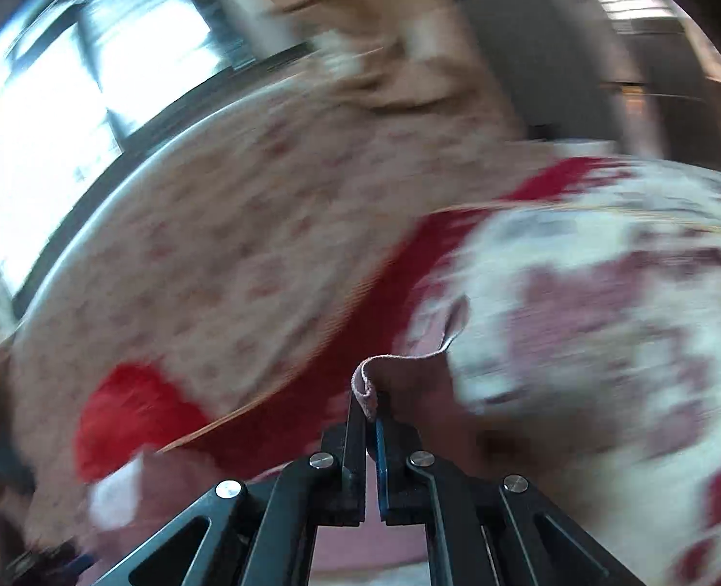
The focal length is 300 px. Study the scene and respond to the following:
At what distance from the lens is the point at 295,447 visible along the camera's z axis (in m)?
0.310

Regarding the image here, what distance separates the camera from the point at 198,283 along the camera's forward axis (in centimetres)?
44.5

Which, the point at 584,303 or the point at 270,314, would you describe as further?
the point at 270,314

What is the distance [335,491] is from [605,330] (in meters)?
0.162

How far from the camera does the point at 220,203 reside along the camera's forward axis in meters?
0.432

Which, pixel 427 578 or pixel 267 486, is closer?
pixel 267 486

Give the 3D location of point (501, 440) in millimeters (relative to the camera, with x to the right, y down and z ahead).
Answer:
(96, 97, 168)

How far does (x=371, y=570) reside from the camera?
14.1 cm

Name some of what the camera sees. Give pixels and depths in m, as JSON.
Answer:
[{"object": "red-and-white fleece blanket", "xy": [602, 320], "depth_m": 0.132}, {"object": "sleeve cuff", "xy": [368, 383], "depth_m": 0.109}]

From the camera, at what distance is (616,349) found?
115 mm

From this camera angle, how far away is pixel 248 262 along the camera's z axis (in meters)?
0.457

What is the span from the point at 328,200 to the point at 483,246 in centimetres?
26.8

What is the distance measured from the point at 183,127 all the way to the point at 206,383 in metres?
0.707

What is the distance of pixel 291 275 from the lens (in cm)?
42.9

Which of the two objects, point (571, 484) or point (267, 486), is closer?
point (267, 486)

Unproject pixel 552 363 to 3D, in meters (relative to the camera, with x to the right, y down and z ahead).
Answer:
(0.120, 0.041, 0.156)

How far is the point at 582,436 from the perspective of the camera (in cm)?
11.5

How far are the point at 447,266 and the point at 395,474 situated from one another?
0.259 metres
